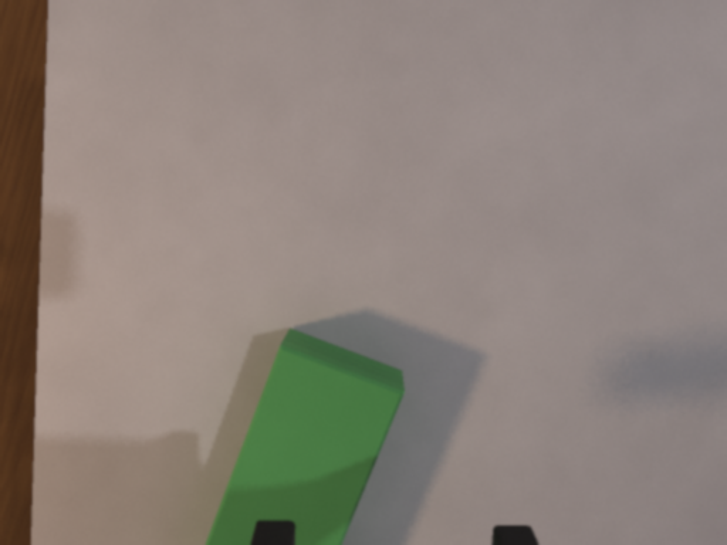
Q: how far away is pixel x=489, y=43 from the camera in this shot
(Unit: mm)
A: 179 mm
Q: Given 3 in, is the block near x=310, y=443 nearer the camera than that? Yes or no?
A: No
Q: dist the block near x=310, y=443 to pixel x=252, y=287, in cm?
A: 4.9 cm
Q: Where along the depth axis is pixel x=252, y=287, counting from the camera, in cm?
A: 19.1 cm
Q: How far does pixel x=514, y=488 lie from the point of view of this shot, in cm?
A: 19.8 cm
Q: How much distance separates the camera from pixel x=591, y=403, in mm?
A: 194 mm
